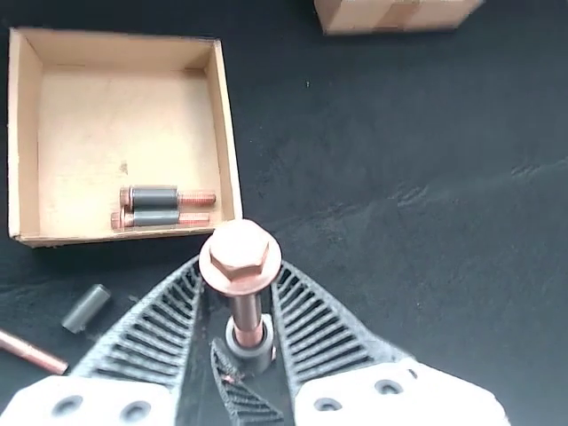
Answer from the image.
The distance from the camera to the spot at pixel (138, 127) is 315 mm.
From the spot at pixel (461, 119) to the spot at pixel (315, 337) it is 377 mm.
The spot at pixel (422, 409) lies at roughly 72 mm from the camera.
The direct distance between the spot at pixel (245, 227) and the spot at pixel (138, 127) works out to 237 mm.
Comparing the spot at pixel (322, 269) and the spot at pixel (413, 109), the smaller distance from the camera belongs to the spot at pixel (322, 269).
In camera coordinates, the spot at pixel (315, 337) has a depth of 94 mm.
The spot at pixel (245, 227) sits 110 mm from the camera.
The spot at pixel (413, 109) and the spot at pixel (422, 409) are 362 mm apart.
